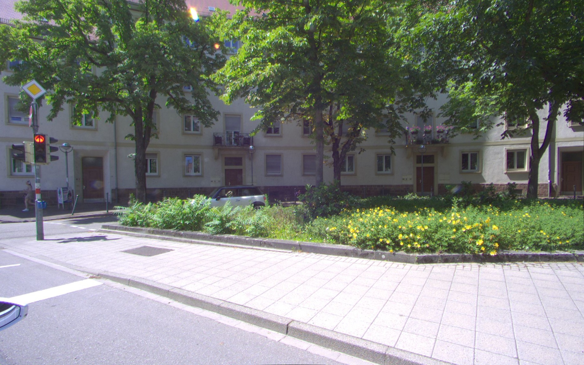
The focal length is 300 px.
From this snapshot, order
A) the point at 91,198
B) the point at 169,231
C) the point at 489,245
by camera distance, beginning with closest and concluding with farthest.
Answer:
the point at 489,245 → the point at 169,231 → the point at 91,198

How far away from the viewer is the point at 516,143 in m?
21.8

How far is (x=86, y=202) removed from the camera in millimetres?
19725

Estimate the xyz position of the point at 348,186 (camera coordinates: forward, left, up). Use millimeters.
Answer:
(24347, -4565, 88)

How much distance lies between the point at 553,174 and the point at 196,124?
2617cm

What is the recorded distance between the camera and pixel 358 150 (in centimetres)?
2431

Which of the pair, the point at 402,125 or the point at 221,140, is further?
the point at 402,125

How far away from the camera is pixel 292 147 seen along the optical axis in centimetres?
2411

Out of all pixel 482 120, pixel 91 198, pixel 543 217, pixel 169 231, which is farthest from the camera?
pixel 91 198

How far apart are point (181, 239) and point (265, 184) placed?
1626 centimetres

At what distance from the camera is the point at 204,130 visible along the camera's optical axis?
74.5ft

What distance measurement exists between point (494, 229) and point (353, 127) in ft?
51.8

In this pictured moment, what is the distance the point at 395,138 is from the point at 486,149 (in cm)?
657

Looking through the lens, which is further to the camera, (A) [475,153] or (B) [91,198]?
(A) [475,153]

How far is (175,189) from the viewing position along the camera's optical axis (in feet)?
72.3

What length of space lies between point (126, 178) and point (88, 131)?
11.9 feet

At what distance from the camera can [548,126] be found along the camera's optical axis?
59.3 feet

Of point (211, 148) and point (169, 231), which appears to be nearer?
point (169, 231)

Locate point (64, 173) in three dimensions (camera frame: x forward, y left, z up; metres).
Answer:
(19.15, 14.65, 0.90)

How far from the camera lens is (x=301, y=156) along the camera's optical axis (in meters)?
24.2

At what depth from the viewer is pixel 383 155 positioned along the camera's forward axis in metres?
24.3

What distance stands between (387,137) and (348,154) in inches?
132

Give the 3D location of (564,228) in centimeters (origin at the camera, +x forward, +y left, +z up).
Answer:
(510, -465, -67)
